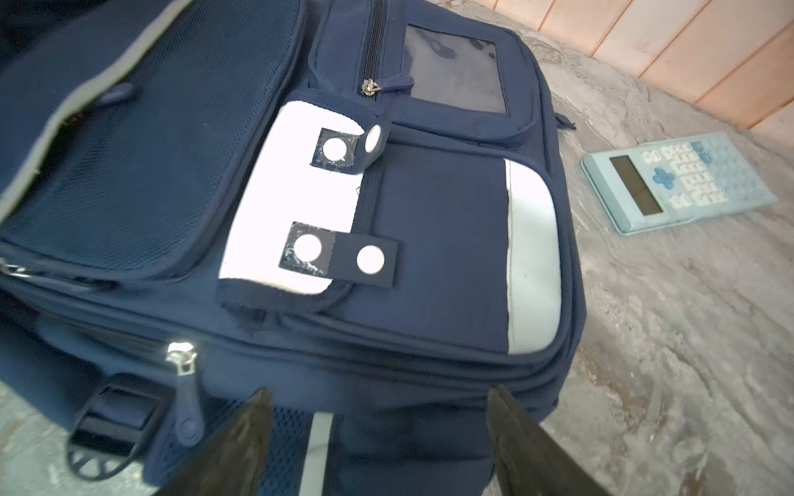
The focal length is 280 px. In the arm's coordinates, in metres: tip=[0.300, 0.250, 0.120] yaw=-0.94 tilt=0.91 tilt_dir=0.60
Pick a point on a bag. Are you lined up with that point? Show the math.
Bag: at (429, 235)
Where the gripper would land if it went straight down: (371, 395)
Error right in the picture ≈ 0.032 m
Error up in the picture ≈ 0.074 m
Picture right, in the arm's axes = (cos(yaw), sin(yaw)) = (cos(-0.94), sin(-0.94)) = (0.590, -0.808)
Picture up, in the arm's axes = (-sin(yaw), cos(yaw)) = (0.808, 0.590)
Move = error right * picture right + error up * picture up = 0.032 * (0.590, -0.808) + 0.074 * (0.808, 0.590) = (0.079, 0.018) m
Target = tip + move = (0.300, 0.250) + (0.079, 0.018) = (0.379, 0.268) m
Distance to move = sqrt(0.079^2 + 0.018^2) = 0.081 m
Lined up (within 0.02 m)? 0.081 >= 0.02, so no
